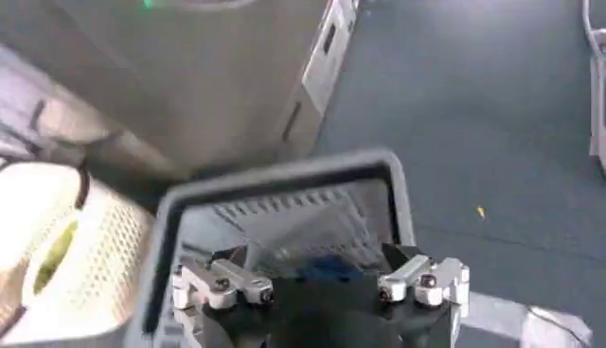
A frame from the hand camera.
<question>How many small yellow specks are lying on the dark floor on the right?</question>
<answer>There is one small yellow speck on the floor.</answer>
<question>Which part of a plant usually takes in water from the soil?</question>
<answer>The roots usually take in water from the soil.</answer>
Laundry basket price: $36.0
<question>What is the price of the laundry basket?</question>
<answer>The laundry basket costs $36.0.</answer>
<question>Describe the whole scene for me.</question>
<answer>A gripper with metal fingers is held over a grey plastic basket that has something blue in it. A cream basket with small holes stands to the left, and a large grey metallic surface rises behind. The floor on the right is dark and mostly bare.</answer>
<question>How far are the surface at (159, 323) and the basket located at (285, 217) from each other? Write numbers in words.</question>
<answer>one hundred seventy-four millimetres</answer>
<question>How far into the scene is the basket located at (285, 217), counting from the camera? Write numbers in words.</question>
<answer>three hundred seventy-eight millimetres</answer>
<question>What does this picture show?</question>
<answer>It shows a robot gripper above a grey basket, with a cream basket to the left and a dark floor to the right.</answer>
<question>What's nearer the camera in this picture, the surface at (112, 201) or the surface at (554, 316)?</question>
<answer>the surface at (554, 316)</answer>
